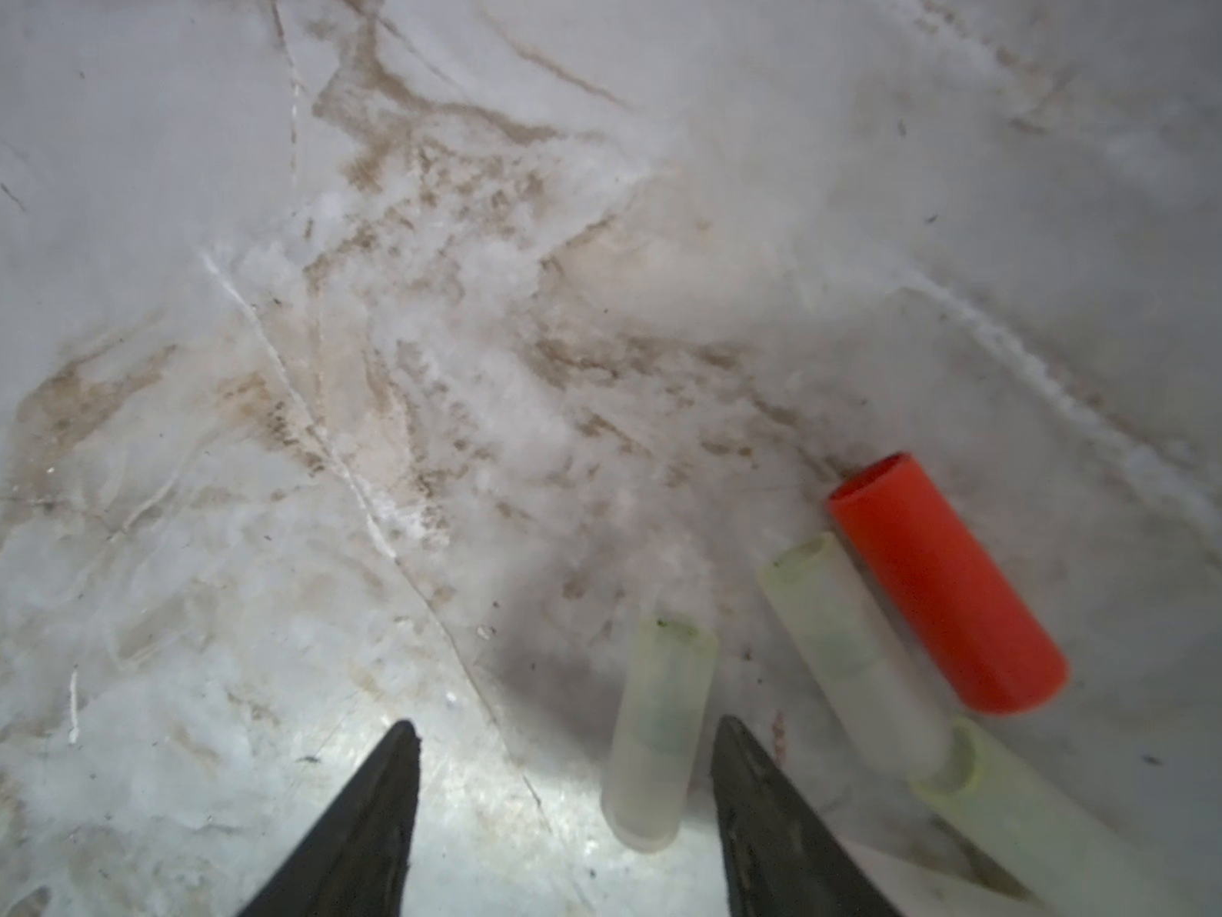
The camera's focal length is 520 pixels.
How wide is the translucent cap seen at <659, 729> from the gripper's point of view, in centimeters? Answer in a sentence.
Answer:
Edge to edge, the translucent cap seen at <659, 729> spans 1.7 centimeters.
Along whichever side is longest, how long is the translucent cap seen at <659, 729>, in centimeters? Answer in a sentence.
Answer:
A ruler laid along the translucent cap seen at <659, 729> would read about 4.5 centimeters.
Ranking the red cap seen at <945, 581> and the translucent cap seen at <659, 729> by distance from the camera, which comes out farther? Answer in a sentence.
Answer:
Of the pair the red cap seen at <945, 581> and the translucent cap seen at <659, 729>, the one farther out is the translucent cap.
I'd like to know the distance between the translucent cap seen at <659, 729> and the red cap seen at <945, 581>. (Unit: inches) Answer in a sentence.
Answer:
The estimated distance from the red cap seen at <945, 581> to the translucent cap seen at <659, 729> is 2.3 inches.
